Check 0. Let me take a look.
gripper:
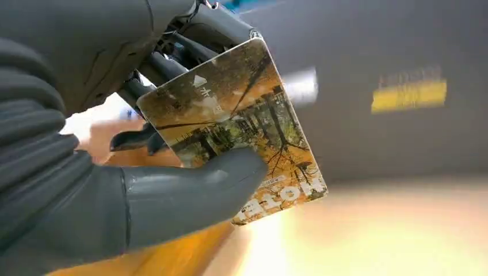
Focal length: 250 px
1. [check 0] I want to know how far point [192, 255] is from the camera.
Along the camera's viewing axis, point [192, 255] is 0.233 meters out.
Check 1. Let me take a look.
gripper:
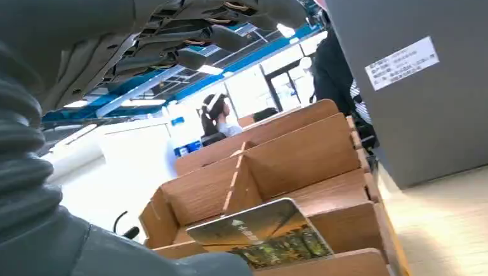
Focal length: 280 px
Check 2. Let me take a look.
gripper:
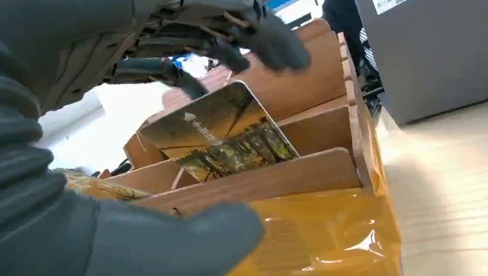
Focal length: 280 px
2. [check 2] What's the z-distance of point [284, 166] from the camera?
Point [284, 166] lies at roughly 0.122 meters from the camera.
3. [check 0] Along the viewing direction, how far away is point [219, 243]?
The depth of point [219, 243] is 0.269 meters.
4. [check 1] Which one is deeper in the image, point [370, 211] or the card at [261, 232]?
Checking the card at [261, 232] against point [370, 211], the farther from the camera turns out to be point [370, 211].
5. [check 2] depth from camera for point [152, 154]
From the lens, point [152, 154] is about 0.277 meters away.
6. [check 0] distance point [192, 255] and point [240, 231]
Taking depth into account, point [192, 255] and point [240, 231] are 0.070 meters apart.
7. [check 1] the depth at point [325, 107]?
Point [325, 107] has a depth from the camera of 0.259 meters.
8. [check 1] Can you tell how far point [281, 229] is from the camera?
The depth of point [281, 229] is 0.119 meters.
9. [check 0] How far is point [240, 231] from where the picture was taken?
The depth of point [240, 231] is 0.287 meters.
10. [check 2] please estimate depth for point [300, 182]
By my estimate, point [300, 182] is 0.124 meters from the camera.
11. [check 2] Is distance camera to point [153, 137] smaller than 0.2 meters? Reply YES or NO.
YES
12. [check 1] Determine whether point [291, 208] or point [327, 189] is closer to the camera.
Of point [291, 208] and point [327, 189], the camera is closer to point [291, 208].
